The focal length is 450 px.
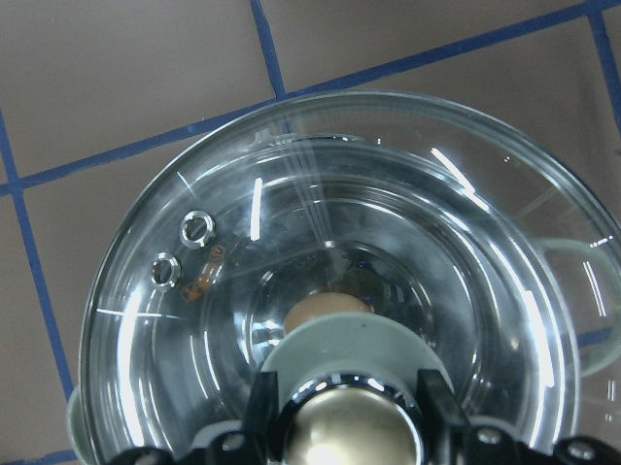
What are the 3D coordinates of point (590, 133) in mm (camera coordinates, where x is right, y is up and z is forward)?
(206, 73, 326)

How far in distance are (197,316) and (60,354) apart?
208 millimetres

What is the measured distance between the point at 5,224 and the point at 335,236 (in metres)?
0.30

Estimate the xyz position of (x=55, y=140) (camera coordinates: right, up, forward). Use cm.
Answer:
(-21.7, 7.9, 38.4)

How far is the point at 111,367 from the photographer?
0.722ft

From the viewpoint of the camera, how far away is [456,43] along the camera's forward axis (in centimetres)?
33.7

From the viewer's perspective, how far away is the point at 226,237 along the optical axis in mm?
252

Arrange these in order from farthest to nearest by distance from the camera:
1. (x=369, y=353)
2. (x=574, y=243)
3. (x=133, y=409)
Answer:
(x=133, y=409)
(x=574, y=243)
(x=369, y=353)

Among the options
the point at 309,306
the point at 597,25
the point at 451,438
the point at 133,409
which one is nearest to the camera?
the point at 451,438

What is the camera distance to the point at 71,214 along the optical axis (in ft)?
1.26

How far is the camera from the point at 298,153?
0.751 ft

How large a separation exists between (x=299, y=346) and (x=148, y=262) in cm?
10.3

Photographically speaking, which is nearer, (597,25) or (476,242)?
(476,242)

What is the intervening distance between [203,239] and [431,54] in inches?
8.91

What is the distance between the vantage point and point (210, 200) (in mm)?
233

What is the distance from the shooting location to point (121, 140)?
375 mm

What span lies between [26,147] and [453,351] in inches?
14.98

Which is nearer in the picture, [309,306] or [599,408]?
[309,306]

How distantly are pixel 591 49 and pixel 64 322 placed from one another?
0.47m

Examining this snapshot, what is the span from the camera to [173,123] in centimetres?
36.9

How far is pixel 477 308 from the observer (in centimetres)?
26.1

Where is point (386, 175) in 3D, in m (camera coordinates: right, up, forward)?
(0.040, 0.030, 0.236)

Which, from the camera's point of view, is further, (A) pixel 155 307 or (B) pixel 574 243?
(A) pixel 155 307
